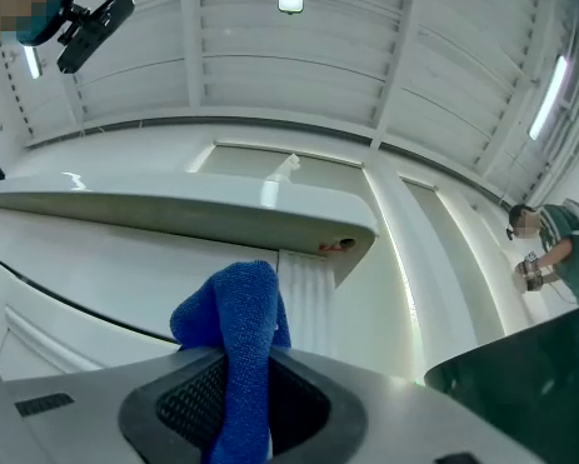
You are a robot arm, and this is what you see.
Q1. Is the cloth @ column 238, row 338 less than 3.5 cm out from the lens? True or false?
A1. false

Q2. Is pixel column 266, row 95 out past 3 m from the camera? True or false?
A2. false

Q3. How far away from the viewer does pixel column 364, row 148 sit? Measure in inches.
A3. 81

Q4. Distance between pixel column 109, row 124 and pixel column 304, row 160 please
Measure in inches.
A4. 97

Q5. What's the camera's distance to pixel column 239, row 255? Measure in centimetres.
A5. 16

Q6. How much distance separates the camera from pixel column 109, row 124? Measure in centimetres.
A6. 157

